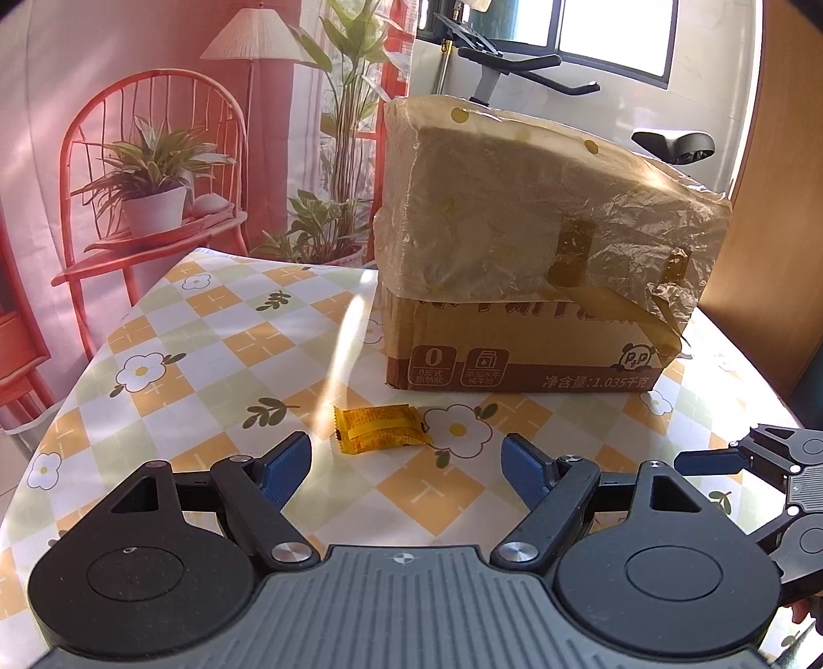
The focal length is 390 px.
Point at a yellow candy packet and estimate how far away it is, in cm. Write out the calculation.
Position in the image: (380, 430)
Edges: (335, 431), (426, 427)
Size in the image = √((426 − 335)² + (431 − 427)²) = 91 px
True size ≈ 7.0 cm
Depth = focal length × true size ÷ size in the image = 390 × 7.0 ÷ 91 = 30.0 cm
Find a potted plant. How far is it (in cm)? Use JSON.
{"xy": [154, 180], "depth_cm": 56.2}
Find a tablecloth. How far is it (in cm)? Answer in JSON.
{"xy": [216, 330], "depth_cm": 36.5}
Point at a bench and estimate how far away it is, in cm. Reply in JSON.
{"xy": [216, 361], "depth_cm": 32.8}
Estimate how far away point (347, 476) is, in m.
0.26
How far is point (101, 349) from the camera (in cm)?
32.1
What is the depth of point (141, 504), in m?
0.07
